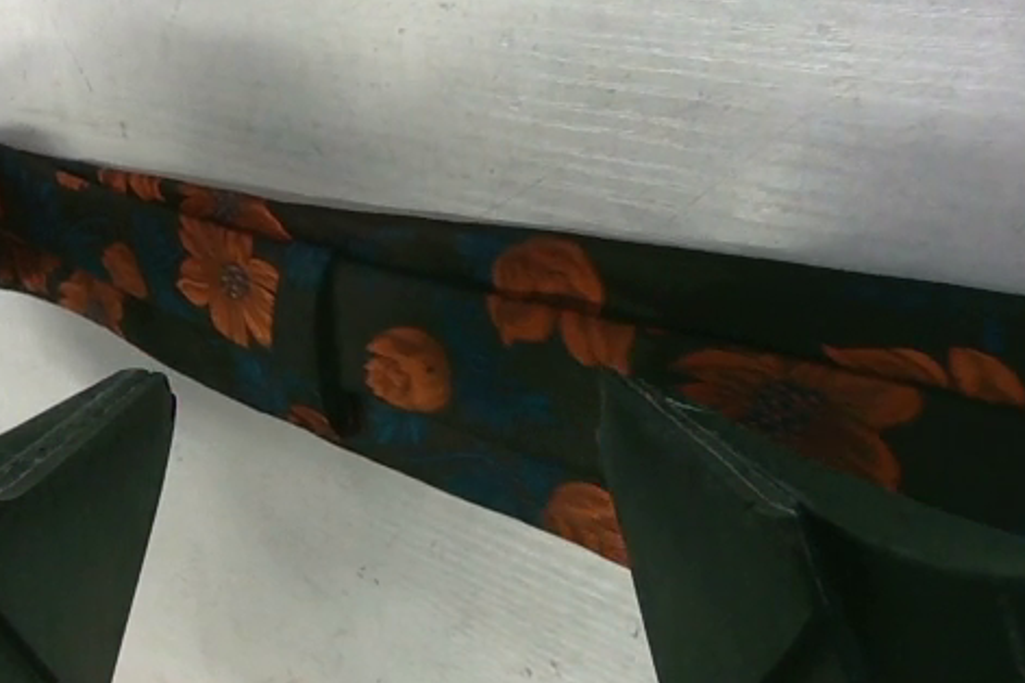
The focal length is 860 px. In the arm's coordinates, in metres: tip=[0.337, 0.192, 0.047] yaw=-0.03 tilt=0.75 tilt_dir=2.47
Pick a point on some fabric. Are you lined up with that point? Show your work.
Fabric: pixel (438, 346)
Going straight down, the gripper lands at: (475, 277)
Error right in the picture ≈ -0.005 m
Error up in the picture ≈ -0.017 m
Picture right, in the arm's axes = (cos(yaw), sin(yaw)) = (cos(-0.03), sin(-0.03)) = (1.000, -0.030)
Picture up, in the arm's axes = (-sin(yaw), cos(yaw)) = (0.030, 1.000)
Move = error right * picture right + error up * picture up = -0.005 * (1.000, -0.030) + (-0.017) * (0.030, 1.000) = (-0.006, -0.017) m
Goal = tip + move = (0.337, 0.192) + (-0.006, -0.017) = (0.331, 0.175) m
Length of the move = sqrt((-0.006)^2 + (-0.017)^2) = 0.018 m
Lined up (within 0.02 m)? 0.018 < 0.02, so yes
